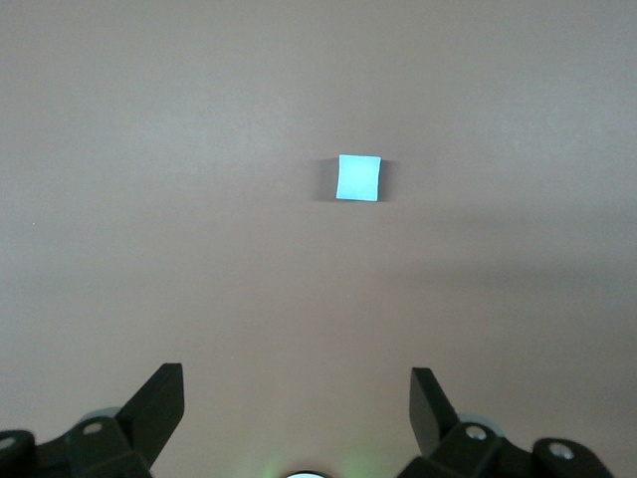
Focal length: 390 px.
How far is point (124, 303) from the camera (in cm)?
66.9
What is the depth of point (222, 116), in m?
0.60
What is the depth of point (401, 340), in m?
0.64
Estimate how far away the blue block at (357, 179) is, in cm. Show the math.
Real size ≈ 6.1 cm
Edges: (356, 199), (360, 155)
Apparent size = √((360 - 356)² + (199 - 155)²) = 44 px
Depth = focal length × real size / apparent size = 390 × 6.1 / 44 = 54.1 cm
